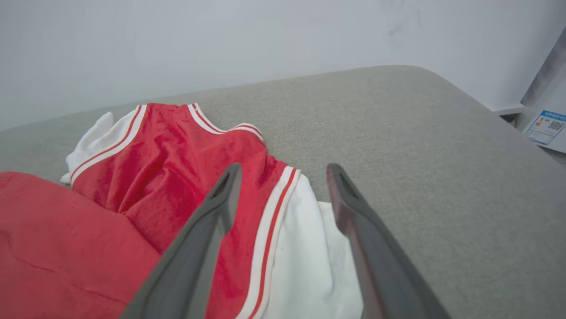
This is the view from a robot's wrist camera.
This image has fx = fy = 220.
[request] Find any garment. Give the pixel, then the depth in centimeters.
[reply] 154,177, 23 centimeters
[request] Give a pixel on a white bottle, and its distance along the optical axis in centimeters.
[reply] White bottle not found
